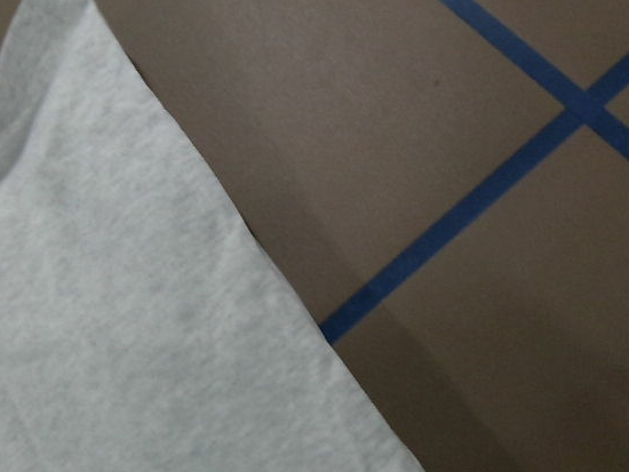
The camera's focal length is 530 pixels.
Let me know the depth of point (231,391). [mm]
It's about 216 mm away.

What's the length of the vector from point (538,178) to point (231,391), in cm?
Roughly 15.3 cm in a straight line.

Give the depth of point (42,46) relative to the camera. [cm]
It's roughly 25.1 cm from the lens.

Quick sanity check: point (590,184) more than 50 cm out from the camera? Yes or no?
no

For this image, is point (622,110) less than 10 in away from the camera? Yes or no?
yes

